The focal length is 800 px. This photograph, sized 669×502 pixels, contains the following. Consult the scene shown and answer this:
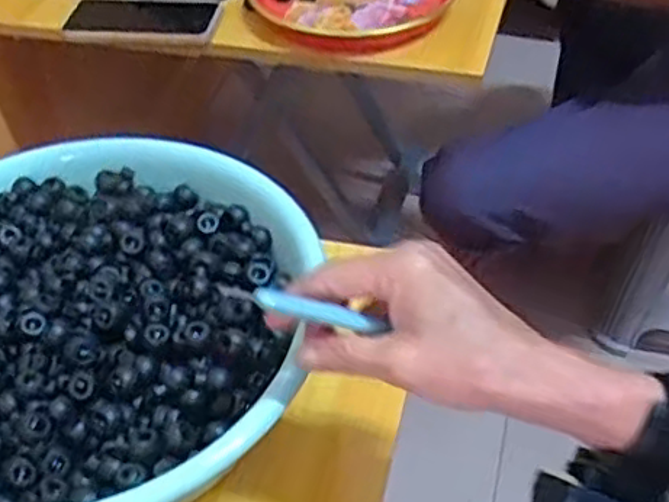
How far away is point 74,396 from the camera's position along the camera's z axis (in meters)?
0.427

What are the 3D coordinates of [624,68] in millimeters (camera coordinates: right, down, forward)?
(351, -219, 1009)

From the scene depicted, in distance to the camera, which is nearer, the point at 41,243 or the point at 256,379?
the point at 256,379

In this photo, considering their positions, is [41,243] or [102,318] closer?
[102,318]

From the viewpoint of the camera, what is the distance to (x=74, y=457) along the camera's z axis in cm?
40.7

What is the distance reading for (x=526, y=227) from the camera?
2.843 ft

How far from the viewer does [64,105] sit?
1163 millimetres

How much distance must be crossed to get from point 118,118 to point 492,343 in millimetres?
946

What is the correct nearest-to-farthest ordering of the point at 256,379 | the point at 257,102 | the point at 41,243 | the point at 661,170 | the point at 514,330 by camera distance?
1. the point at 514,330
2. the point at 256,379
3. the point at 41,243
4. the point at 661,170
5. the point at 257,102

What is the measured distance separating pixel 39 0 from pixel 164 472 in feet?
2.340

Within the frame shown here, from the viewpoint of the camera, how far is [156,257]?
1.629 feet

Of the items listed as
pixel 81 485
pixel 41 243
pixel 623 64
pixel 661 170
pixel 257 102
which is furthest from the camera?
pixel 257 102

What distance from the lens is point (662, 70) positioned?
3.163ft

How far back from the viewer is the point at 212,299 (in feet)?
1.562

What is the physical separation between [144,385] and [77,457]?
5.3 centimetres

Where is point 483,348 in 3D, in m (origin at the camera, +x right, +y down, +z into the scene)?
(0.064, 0.042, 0.347)

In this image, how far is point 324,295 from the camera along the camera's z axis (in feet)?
1.225

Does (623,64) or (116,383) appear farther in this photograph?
(623,64)

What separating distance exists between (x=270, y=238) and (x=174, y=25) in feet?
1.582

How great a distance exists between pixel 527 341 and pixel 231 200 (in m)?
0.258

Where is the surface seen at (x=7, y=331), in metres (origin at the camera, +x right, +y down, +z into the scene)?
(-0.187, 0.046, 0.450)

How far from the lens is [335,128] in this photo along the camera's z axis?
138.9 cm

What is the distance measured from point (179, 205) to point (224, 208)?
0.100 ft
